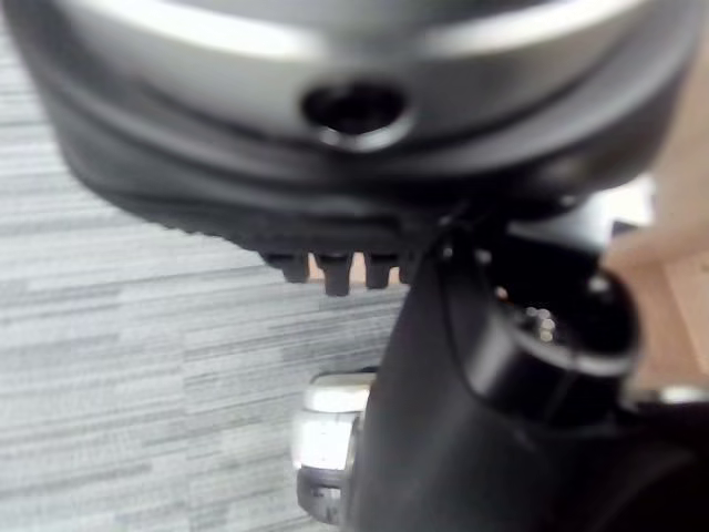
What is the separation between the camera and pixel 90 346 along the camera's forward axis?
510 millimetres

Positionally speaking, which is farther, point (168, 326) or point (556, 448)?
point (168, 326)

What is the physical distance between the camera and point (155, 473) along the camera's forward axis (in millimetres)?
485

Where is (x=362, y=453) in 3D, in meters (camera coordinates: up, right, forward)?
(-0.038, -0.002, 0.077)

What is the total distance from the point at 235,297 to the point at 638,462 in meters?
0.58

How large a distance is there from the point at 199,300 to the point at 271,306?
0.387ft

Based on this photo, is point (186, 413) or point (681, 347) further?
point (681, 347)

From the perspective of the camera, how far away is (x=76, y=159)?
5.0 centimetres

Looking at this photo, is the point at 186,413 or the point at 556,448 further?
the point at 186,413

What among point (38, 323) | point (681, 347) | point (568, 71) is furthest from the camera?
point (681, 347)

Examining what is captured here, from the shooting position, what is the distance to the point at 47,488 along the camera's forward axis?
0.45 m

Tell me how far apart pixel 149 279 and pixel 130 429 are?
0.23m

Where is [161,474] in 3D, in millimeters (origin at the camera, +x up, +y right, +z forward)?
(-274, -310, 487)

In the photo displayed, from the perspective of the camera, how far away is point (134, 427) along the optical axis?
495 mm

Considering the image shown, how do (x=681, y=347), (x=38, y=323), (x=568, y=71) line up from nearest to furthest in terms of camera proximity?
(x=568, y=71), (x=38, y=323), (x=681, y=347)

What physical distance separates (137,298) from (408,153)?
628 mm

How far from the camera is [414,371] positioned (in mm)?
60

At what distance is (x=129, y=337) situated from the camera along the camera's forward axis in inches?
20.61

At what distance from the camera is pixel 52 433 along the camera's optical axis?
47.2 centimetres

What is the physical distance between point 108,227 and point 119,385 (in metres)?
0.26

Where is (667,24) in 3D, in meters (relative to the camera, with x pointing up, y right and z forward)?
(0.050, 0.056, 0.060)

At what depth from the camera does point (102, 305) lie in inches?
20.71

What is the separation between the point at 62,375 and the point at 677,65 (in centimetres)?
70.2
